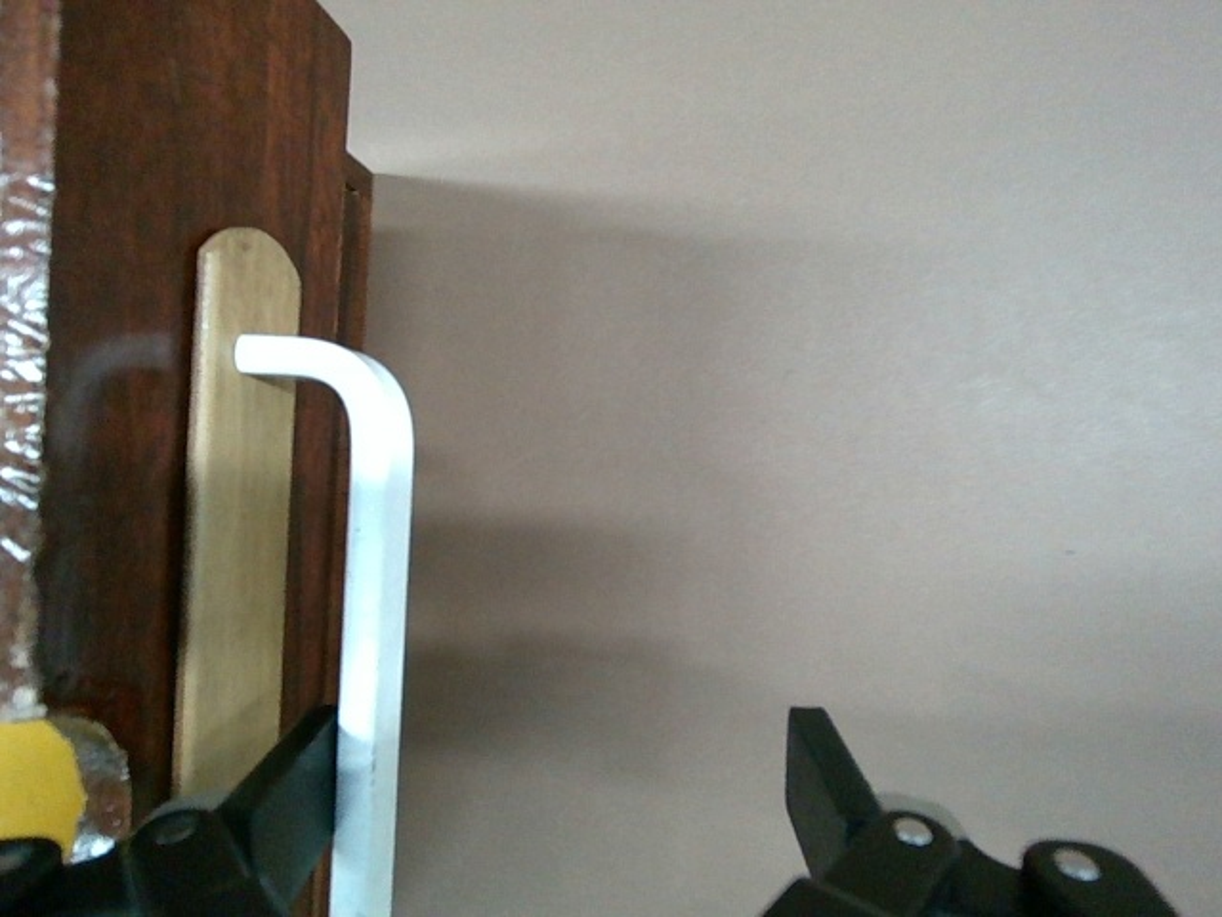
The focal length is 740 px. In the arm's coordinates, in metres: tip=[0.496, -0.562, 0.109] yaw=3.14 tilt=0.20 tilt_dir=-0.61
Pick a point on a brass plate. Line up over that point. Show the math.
Brass plate: at (237, 518)
Going straight down, the gripper lands at: (641, 637)
Offset right in the picture ~ -0.060 m
Offset up in the picture ~ 0.053 m
Picture right, in the arm's axes = (cos(yaw), sin(yaw)) = (cos(3.14), sin(3.14)) = (-1.000, 0.002)
Picture up, in the arm's axes = (-sin(yaw), cos(yaw)) = (-0.002, -1.000)
Move = offset right * picture right + offset up * picture up = -0.060 * (-1.000, 0.002) + 0.053 * (-0.002, -1.000) = (0.060, -0.053) m
Target = tip + move = (0.496, -0.562) + (0.060, -0.053) = (0.556, -0.615) m
Distance to move = sqrt(0.060**2 + (-0.053)**2) = 0.080 m
Lined up before moving (within 0.02 m)? 0.080 >= 0.02, so no
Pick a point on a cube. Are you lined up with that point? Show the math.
Cube: at (37, 782)
Going straight down, the gripper lands at: (641, 637)
Offset right in the picture ~ -0.079 m
Offset up in the picture ~ 0.010 m (as if seen from straight overhead; perspective puts the point's pixel below the landing spot)
Picture right, in the arm's axes = (cos(yaw), sin(yaw)) = (cos(3.14), sin(3.14)) = (-1.000, 0.002)
Picture up, in the arm's axes = (-sin(yaw), cos(yaw)) = (-0.002, -1.000)
Move = offset right * picture right + offset up * picture up = -0.079 * (-1.000, 0.002) + 0.010 * (-0.002, -1.000) = (0.079, -0.010) m
Target = tip + move = (0.496, -0.562) + (0.079, -0.010) = (0.575, -0.572) m
Distance to move = sqrt(0.079**2 + (-0.010)**2) = 0.080 m
Lined up (within 0.02 m)? 0.080 >= 0.02, so no
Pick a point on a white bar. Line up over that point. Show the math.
White bar: at (375, 631)
Going straight down, the gripper lands at: (641, 637)
Offset right in the picture ~ -0.029 m
Offset up in the picture ~ 0.032 m
Picture right, in the arm's axes = (cos(yaw), sin(yaw)) = (cos(3.14), sin(3.14)) = (-1.000, 0.002)
Picture up, in the arm's axes = (-sin(yaw), cos(yaw)) = (-0.002, -1.000)
Move = offset right * picture right + offset up * picture up = -0.029 * (-1.000, 0.002) + 0.032 * (-0.002, -1.000) = (0.029, -0.032) m
Target = tip + move = (0.496, -0.562) + (0.029, -0.032) = (0.525, -0.594) m
Distance to move = sqrt(0.029**2 + (-0.032)**2) = 0.043 m
Lined up before moving (within 0.02 m)? 0.043 >= 0.02, so no
